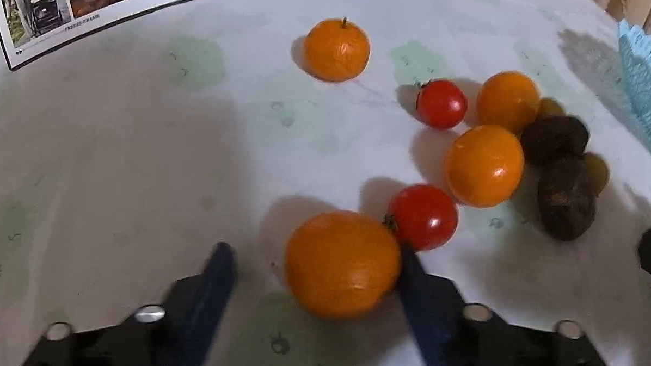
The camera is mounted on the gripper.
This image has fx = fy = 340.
Question: Distance from camera: which is greater, the red tomato @ x=421, y=216 or the orange @ x=342, y=263? Answer in a sentence.
Answer: Out of the red tomato @ x=421, y=216 and the orange @ x=342, y=263, the one further from the camera is the red tomato.

Question: What's the orange @ x=342, y=263's width? Tell me briefly.
Answer: The orange @ x=342, y=263 is approximately 36 millimeters in width.

